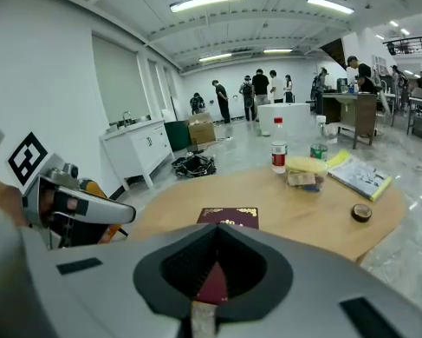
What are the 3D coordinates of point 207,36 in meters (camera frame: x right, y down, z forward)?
(-0.158, -3.742, 2.678)

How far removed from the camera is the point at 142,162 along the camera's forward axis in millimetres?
1524

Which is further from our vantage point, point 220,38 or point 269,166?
point 220,38

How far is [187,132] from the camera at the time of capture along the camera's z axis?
2.845 metres

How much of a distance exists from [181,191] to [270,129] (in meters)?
2.535

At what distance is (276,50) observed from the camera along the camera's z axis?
10.946ft

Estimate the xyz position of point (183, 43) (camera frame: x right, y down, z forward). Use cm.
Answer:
(-84.8, -363.7, 280.6)

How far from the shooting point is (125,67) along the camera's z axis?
1924mm

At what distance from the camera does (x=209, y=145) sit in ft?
8.929

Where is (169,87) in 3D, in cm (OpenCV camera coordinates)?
(-149.6, -282.6, 398.0)

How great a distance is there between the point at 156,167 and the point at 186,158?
71.8 cm

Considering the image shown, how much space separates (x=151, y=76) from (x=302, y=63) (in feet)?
19.413

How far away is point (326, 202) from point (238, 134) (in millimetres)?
2942

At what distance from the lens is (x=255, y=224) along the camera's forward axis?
273mm

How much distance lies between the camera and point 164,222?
1.330ft

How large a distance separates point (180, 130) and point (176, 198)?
2401 millimetres

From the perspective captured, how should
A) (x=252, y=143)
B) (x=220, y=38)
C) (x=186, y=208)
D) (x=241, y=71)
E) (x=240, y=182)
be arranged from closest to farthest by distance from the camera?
(x=186, y=208)
(x=240, y=182)
(x=252, y=143)
(x=220, y=38)
(x=241, y=71)

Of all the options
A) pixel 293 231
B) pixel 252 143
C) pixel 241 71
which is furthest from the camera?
pixel 241 71

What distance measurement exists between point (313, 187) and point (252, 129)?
10.404 ft

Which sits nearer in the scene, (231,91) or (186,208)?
(186,208)

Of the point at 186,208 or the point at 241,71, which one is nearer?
the point at 186,208

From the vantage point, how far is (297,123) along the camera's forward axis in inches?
83.86

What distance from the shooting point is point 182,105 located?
4698mm
